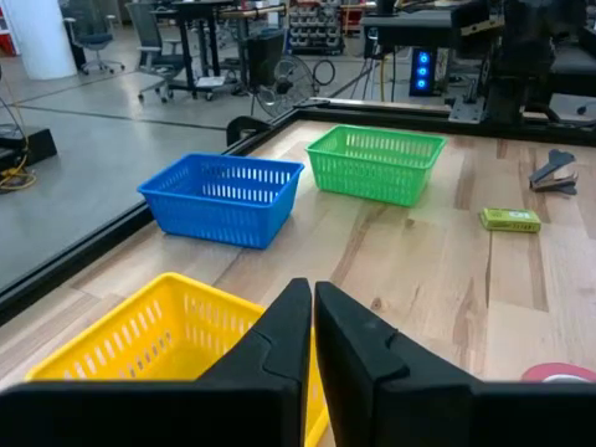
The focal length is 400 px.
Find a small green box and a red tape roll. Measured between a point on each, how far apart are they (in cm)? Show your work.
Small green box: pixel (501, 219), depth ≈ 37.0 cm
Red tape roll: pixel (548, 373), depth ≈ 23.9 cm
Offset across the image ≈ 10.5 cm
Depth offset = 37.0 − 23.9 = 13.1 cm
Distance = √(offset across the image² + depth offset²) = √(10.5² + 13.1²) = 16.8 cm
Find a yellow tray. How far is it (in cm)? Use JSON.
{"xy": [169, 329], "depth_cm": 29.7}
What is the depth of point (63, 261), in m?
0.37
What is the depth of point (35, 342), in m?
0.31
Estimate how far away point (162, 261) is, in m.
0.38
